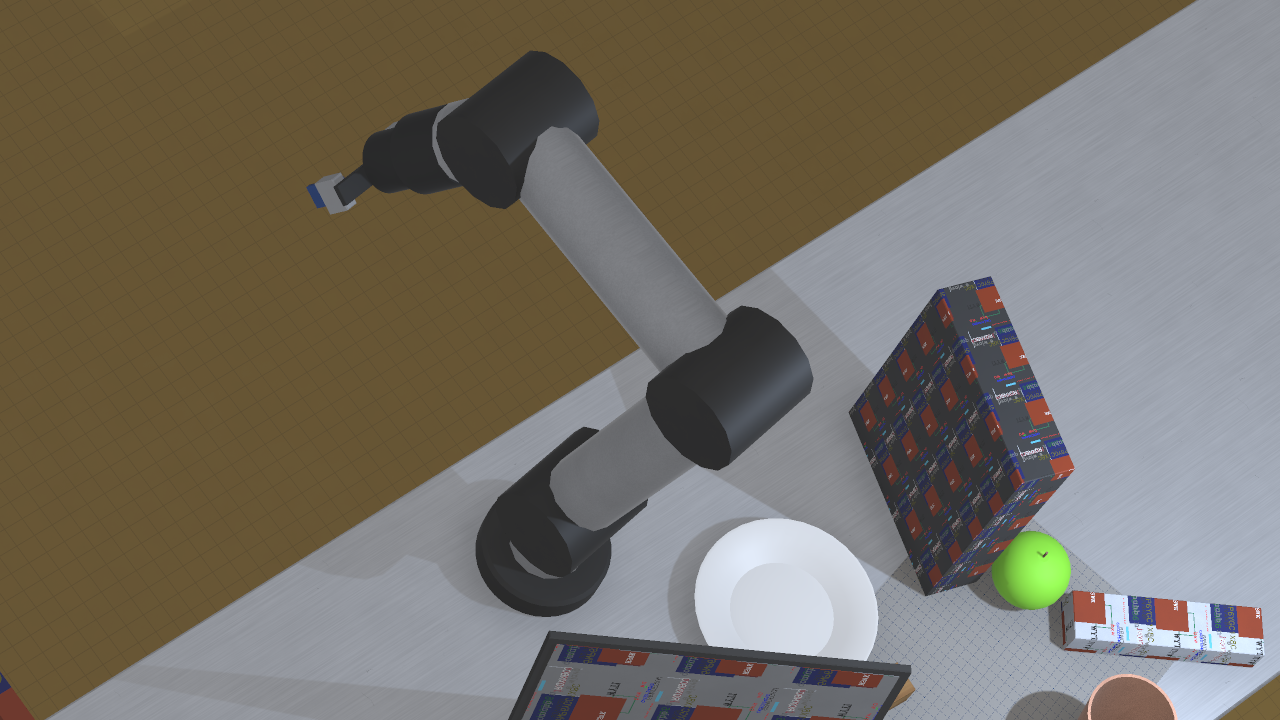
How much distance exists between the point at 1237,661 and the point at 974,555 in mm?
315

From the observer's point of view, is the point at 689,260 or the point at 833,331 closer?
the point at 833,331

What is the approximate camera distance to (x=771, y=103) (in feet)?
16.301

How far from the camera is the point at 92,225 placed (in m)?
4.660

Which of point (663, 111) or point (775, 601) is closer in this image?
point (775, 601)

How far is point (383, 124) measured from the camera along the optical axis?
4.816 metres

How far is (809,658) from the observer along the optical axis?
3.617m

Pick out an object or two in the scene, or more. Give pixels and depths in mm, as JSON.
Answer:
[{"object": "box", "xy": [960, 436], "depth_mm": 3766}]

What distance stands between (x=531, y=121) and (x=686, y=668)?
533mm

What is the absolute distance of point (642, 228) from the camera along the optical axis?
11.197 feet

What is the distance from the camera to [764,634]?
3.853m

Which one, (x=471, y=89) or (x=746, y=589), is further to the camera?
(x=471, y=89)

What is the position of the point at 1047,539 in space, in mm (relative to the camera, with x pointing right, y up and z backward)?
(398, -175, -3905)

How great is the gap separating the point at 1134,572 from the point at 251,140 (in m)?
1.316

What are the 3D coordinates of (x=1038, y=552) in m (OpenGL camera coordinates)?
(0.388, -0.187, -3.890)

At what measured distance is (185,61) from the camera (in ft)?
15.693

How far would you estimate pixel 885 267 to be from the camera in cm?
406.8

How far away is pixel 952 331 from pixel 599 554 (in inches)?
15.78
